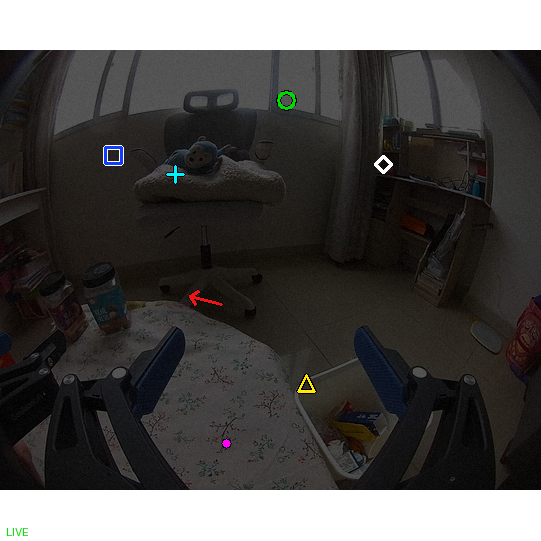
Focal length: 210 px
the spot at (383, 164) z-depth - 147.8 centimetres
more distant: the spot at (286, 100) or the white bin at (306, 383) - The spot at (286, 100)
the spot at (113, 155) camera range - 82.7 centimetres
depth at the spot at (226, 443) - 22.5 centimetres
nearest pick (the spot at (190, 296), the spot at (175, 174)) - The spot at (175, 174)
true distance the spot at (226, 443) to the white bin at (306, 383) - 18.0 centimetres
